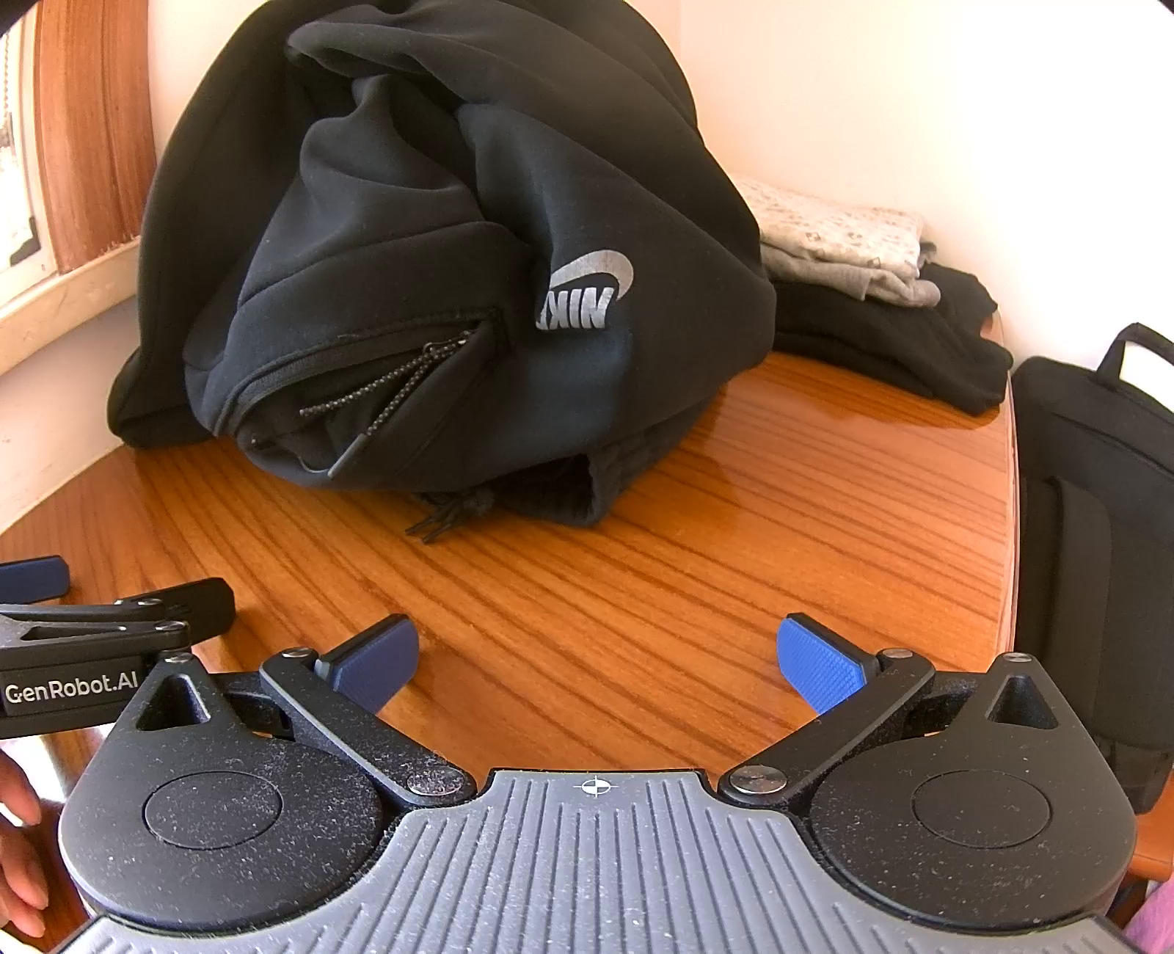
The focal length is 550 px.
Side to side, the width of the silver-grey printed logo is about 2.0 cm.
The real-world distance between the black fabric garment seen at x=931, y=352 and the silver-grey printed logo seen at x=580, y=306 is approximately 27.5 cm.
